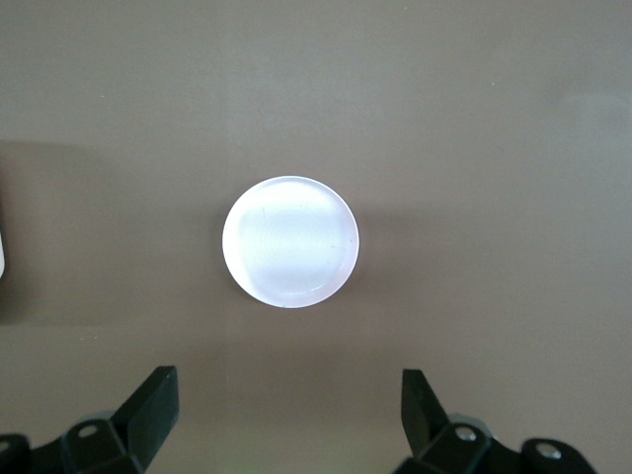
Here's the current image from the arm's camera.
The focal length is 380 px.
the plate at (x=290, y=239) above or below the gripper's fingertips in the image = above
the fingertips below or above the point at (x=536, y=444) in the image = above
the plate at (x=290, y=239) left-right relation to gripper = left
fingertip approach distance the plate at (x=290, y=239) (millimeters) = 376
